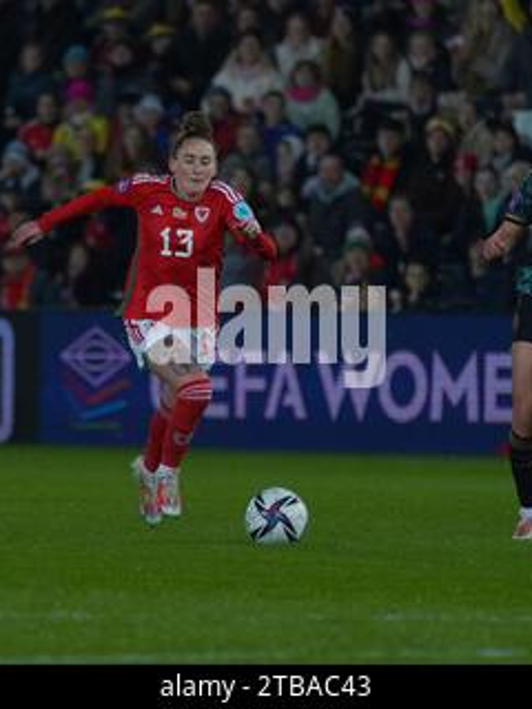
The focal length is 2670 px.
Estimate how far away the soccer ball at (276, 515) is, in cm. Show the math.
Edge pixels: (244, 515), (309, 515)
Actual span ≈ 33.5 cm
Span in pixels = 309 - 244 = 65 px
Distance from the camera = focal length × actual span / span in pixels = 2670 × 33.5 / 65 = 1376.1 cm
